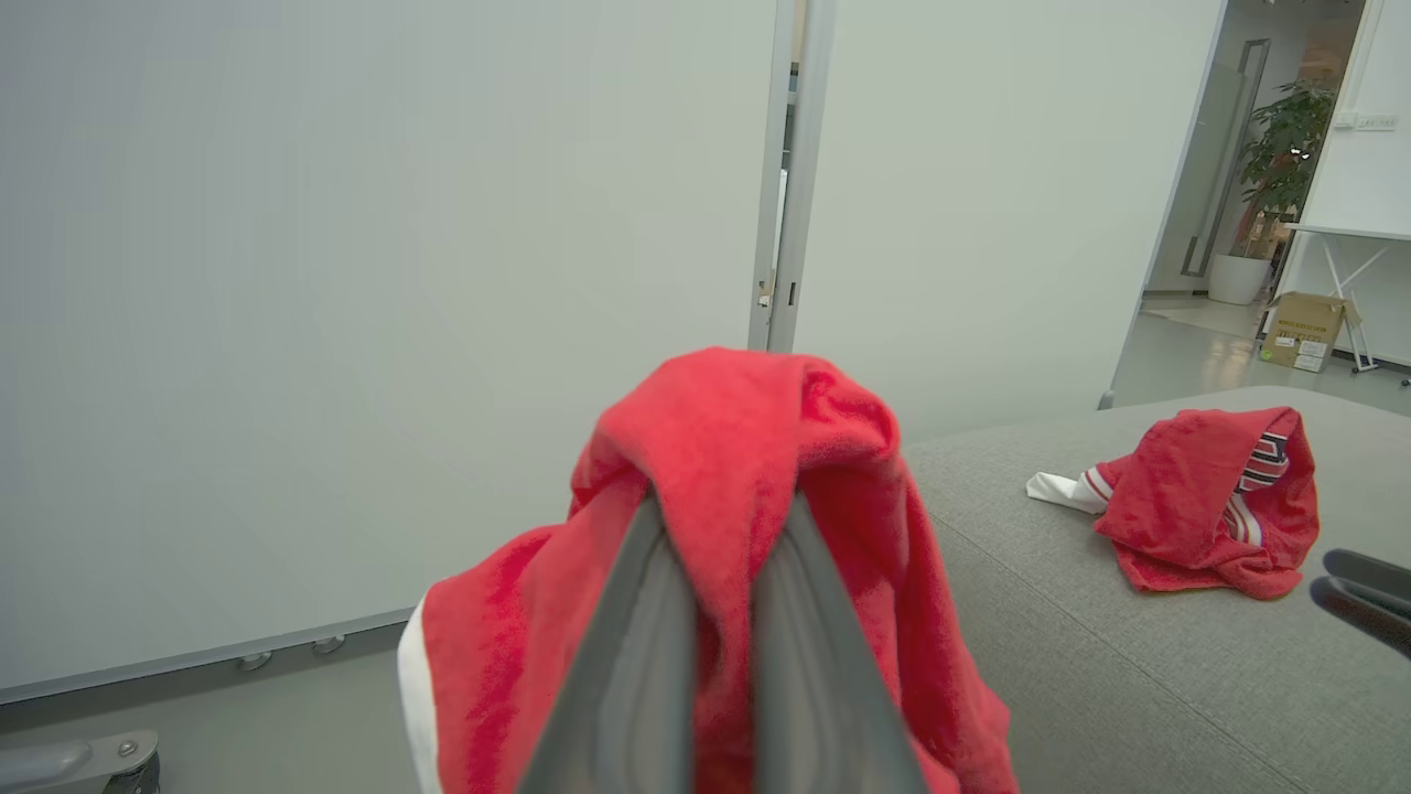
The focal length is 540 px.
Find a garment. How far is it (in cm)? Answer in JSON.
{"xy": [1207, 500], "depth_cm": 39.2}
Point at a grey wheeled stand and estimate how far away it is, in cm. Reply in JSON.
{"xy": [830, 731], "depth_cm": 5.2}
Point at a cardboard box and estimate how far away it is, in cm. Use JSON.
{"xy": [1310, 315], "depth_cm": 264.8}
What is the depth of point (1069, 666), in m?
0.398
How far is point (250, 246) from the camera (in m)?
0.508
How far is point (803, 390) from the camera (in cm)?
8.8
